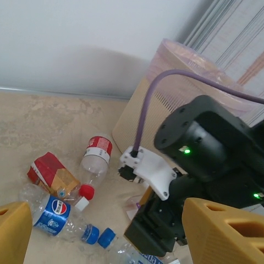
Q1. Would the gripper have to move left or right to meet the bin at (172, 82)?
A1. The answer is right.

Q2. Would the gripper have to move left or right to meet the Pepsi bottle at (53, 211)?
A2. The answer is left.

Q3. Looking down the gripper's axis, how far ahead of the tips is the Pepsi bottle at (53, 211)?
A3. 18.0 cm along the approach axis.

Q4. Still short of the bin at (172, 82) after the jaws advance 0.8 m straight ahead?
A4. No

